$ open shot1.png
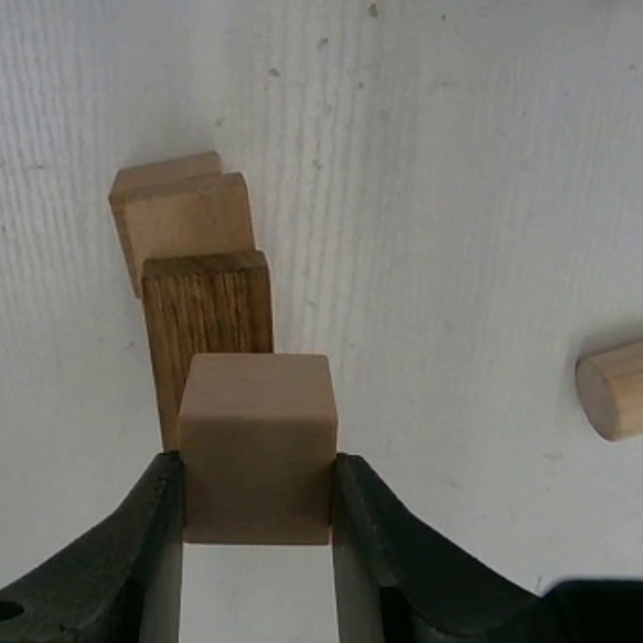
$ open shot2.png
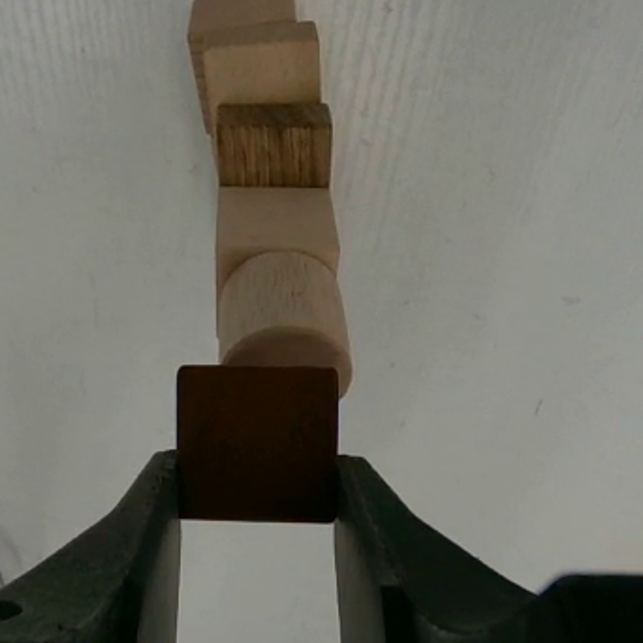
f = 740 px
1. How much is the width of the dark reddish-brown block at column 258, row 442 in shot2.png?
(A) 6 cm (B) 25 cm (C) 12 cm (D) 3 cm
(D)
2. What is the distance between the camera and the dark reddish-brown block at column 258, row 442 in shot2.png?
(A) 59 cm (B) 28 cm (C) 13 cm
(C)
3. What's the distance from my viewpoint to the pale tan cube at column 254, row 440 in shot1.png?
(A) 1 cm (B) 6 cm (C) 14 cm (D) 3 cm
(C)
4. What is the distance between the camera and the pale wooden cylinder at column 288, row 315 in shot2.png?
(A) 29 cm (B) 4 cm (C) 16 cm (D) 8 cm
(C)
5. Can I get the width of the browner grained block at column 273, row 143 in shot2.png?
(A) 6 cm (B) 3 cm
(B)
